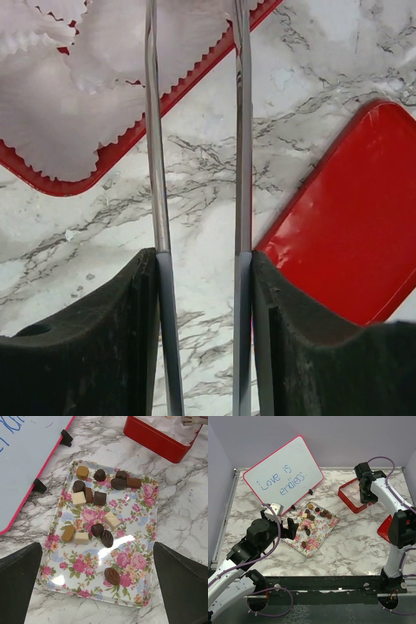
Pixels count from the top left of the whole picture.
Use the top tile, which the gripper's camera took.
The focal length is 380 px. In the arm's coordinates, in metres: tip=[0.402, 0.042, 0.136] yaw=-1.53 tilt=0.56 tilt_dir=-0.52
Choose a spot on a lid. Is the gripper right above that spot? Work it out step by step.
Lid: at (370, 208)
Spot straight below the gripper: (156, 172)
Error right in the image ≈ 0.182 m
Error up in the image ≈ -0.052 m
Image right, in the arm's axes = (cos(yaw), sin(yaw)) = (cos(-1.53), sin(-1.53)) = (0.041, -0.999)
Image up, in the arm's axes = (-sin(yaw), cos(yaw)) = (0.999, 0.041)
Move = error right · image right + error up · image up = 0.182 · (0.041, -0.999) + (-0.052) · (0.999, 0.041) = (-0.044, -0.184) m
New position = tip + move = (0.402, 0.042) + (-0.044, -0.184) = (0.358, -0.142) m
Distance to move = √((-0.044)² + (-0.184)²) = 0.189 m
Lined up (within 0.02 m)? 0.189 ≥ 0.02, so no
